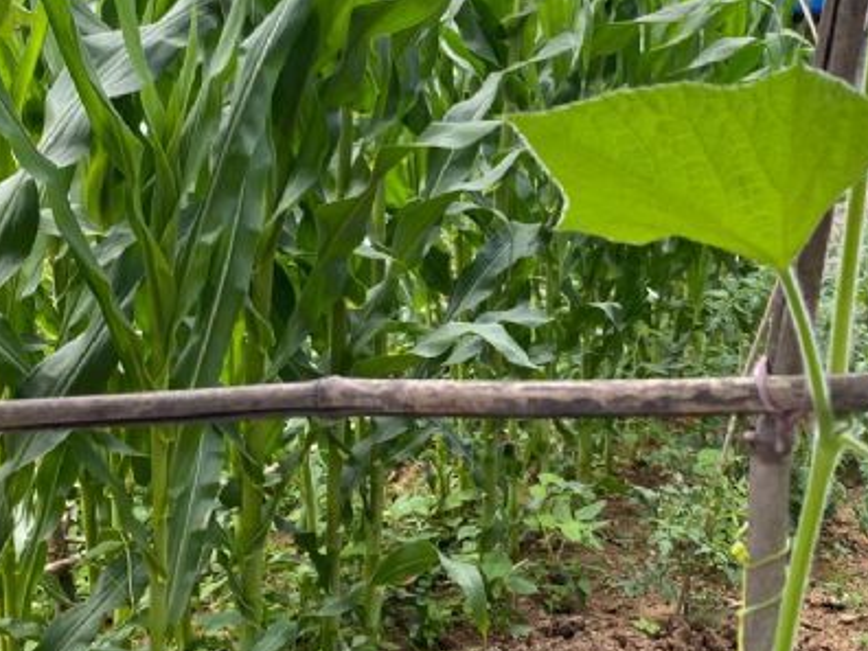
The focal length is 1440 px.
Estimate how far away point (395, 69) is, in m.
2.56
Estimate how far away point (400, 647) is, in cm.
282.4
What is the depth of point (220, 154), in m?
2.26
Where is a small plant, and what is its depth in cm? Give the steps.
Position in the image: (693, 531)
Edge pixels: (684, 617), (700, 448)
Apparent size = sqrt((700 - 684)^2 + (617 - 448)^2) = 170 px
Real size ≈ 36.3 cm
Distance = focal length * real size / apparent size = 1440 * 36.3 / 170 = 307.5 cm
